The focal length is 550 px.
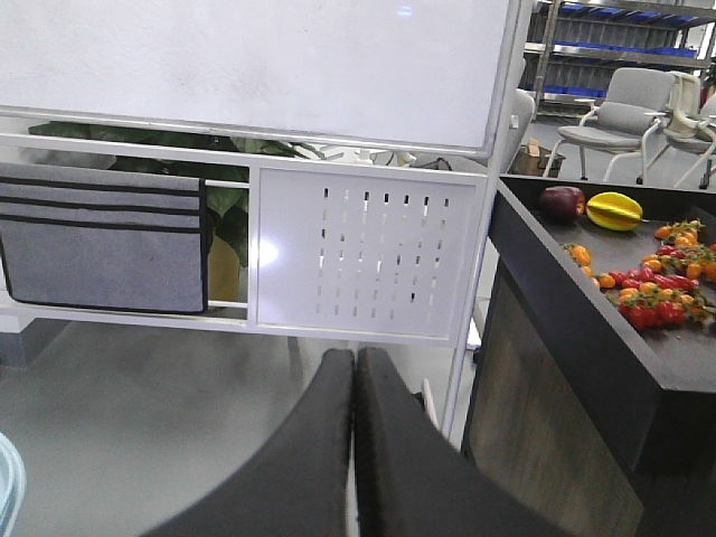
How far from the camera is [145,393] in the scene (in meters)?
1.541

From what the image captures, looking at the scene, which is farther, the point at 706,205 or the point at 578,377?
the point at 706,205

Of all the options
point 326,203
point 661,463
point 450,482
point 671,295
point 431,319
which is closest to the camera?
point 450,482

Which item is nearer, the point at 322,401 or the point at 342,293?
the point at 322,401

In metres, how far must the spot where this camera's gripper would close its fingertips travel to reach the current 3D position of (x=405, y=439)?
0.042

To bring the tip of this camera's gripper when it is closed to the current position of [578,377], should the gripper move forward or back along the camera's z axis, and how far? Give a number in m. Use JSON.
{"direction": "forward", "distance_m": 0.572}

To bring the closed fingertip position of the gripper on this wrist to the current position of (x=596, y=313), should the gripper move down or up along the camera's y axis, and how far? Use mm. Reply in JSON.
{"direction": "down", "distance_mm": 44}

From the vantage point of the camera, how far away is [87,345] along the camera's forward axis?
1.705 m

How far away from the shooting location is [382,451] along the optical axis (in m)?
0.076

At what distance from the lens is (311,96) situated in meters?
0.957

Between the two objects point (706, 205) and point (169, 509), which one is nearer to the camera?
point (706, 205)

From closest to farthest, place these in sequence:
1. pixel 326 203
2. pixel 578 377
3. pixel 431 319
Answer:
1. pixel 578 377
2. pixel 326 203
3. pixel 431 319

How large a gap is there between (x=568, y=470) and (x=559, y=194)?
528 mm

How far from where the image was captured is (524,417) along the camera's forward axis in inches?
40.65

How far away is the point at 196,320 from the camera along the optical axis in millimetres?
1091

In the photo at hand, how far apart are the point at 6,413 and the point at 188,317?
730 millimetres

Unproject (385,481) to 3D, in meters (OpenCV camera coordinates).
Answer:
(0.004, 0.029, 0.069)

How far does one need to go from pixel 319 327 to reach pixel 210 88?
0.485 m

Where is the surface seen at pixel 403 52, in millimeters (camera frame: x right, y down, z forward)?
(78, -334, 926)

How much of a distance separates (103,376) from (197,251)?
2.672 ft

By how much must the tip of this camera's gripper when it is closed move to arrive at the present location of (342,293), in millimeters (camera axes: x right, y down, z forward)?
(-26, 52, 940)

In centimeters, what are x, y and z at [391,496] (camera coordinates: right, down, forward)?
(0.4, 2.9, 6.5)

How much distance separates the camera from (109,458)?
1.320m

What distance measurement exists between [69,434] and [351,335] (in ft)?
2.682

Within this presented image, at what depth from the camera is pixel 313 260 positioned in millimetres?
1035

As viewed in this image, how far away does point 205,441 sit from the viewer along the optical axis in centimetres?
137.5

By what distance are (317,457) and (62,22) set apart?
104.7 centimetres
